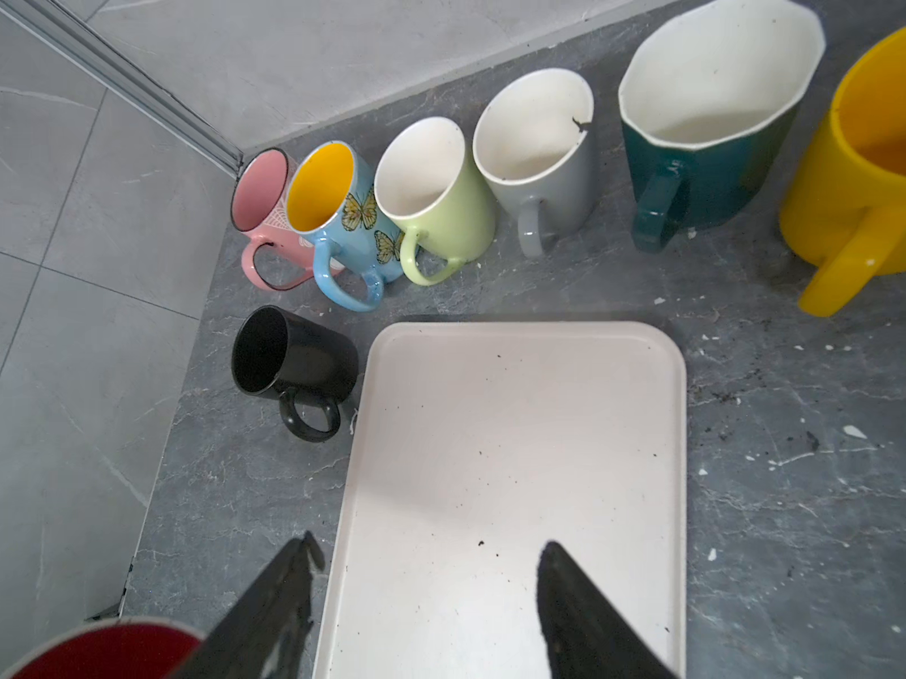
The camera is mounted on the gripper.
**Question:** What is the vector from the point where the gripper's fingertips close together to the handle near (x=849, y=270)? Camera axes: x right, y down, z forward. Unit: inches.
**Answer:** (7.8, -3.2, 3.2)

